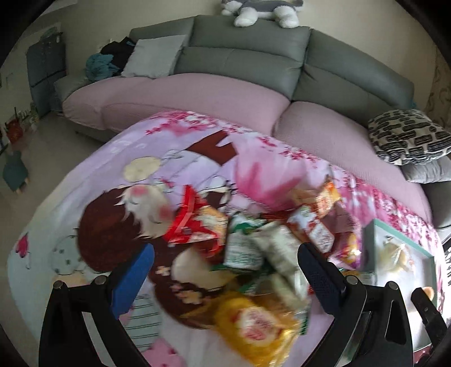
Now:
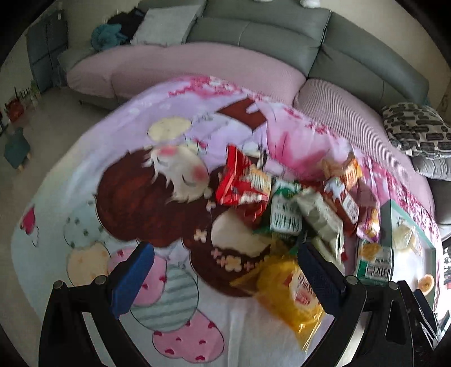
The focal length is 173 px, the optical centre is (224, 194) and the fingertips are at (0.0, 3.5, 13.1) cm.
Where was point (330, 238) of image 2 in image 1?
[290, 273]
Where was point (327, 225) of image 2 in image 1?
[285, 261]
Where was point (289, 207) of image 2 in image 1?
[247, 243]
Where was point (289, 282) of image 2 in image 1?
[237, 320]
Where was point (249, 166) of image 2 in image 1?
[203, 206]
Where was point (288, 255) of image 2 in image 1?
[239, 292]
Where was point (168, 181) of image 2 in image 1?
[137, 219]
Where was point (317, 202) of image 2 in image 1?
[275, 237]
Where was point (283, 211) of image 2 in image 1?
[240, 247]
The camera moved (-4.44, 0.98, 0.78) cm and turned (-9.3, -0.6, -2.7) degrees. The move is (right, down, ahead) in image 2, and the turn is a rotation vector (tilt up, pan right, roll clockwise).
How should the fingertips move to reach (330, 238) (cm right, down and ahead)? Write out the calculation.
Same point in image 1: (290, 273)
Lens distortion: too large to triangulate
Estimated depth: about 14.3 cm
Right of the camera: about 10.4 cm
Down from the camera: about 4.3 cm
From the fingertips = (right, down, depth) - fingertips = (10.4, 4.3, 14.3) - (0.0, 3.5, 13.1) = (10.4, 0.8, 1.2) cm
Between the fingers? no
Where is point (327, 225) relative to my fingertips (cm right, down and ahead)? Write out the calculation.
Same point in image 1: (285, 261)
Lens distortion: too large to triangulate
Estimated depth: about 14.7 cm
Right of the camera: about 10.1 cm
Down from the camera: about 3.1 cm
From the fingertips = (right, down, depth) - fingertips = (10.1, 3.1, 14.7) - (0.0, 3.5, 13.1) = (10.1, -0.4, 1.6) cm
Between the fingers? no
